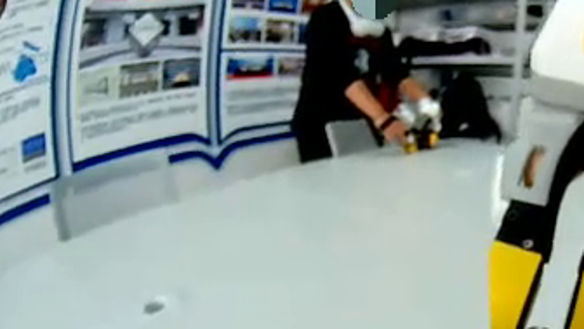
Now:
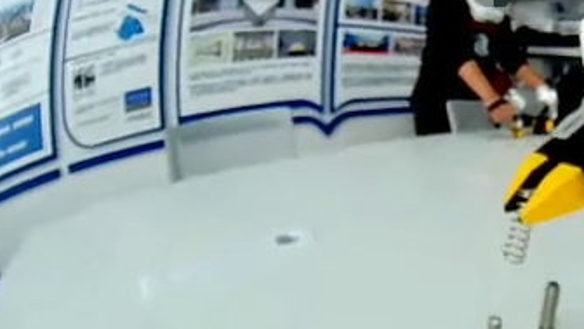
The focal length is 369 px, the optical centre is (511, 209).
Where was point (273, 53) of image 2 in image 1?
[158, 85]
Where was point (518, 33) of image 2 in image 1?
[402, 45]
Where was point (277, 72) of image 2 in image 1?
[163, 105]
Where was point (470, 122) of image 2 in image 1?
[352, 144]
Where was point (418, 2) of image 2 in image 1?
[301, 20]
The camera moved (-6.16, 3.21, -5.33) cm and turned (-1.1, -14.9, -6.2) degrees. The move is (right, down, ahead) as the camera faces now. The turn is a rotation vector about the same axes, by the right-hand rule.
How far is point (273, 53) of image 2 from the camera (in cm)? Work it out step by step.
In image 1: (158, 85)
Lens distortion: too large to triangulate
Depth by eye: about 168.1 cm
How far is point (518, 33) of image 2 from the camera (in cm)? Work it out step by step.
In image 1: (402, 45)
Lens distortion: too large to triangulate
Depth by eye: about 260.4 cm
